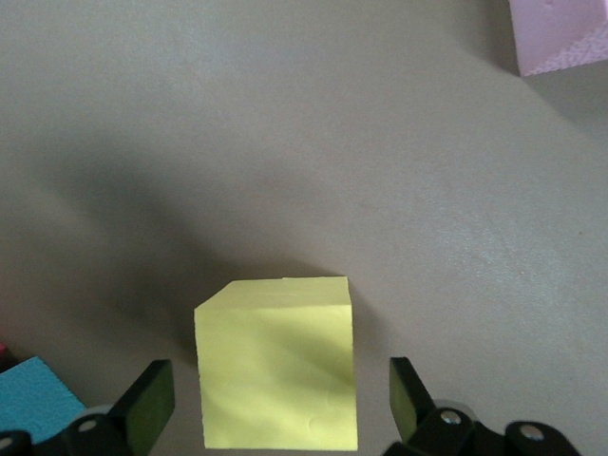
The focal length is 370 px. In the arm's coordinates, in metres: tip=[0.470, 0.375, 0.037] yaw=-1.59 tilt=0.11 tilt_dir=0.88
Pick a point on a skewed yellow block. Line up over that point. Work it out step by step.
Skewed yellow block: at (277, 364)
Spot straight below the gripper: (281, 363)
Gap right in the picture ≈ 0.001 m
Gap up in the picture ≈ 0.006 m
Picture right, in the arm's axes = (cos(yaw), sin(yaw)) = (cos(-1.59), sin(-1.59)) = (-0.019, -1.000)
Picture up, in the arm's axes = (-sin(yaw), cos(yaw)) = (1.000, -0.019)
Move = gap right × picture right + gap up × picture up = 0.001 × (-0.019, -1.000) + 0.006 × (1.000, -0.019) = (0.006, -0.001) m
New position = tip + move = (0.470, 0.375) + (0.006, -0.001) = (0.476, 0.374) m
Length of the move = √(0.006² + (-0.001)²) = 0.006 m
Lined up already (within 0.02 m)? 0.006 < 0.02, so yes
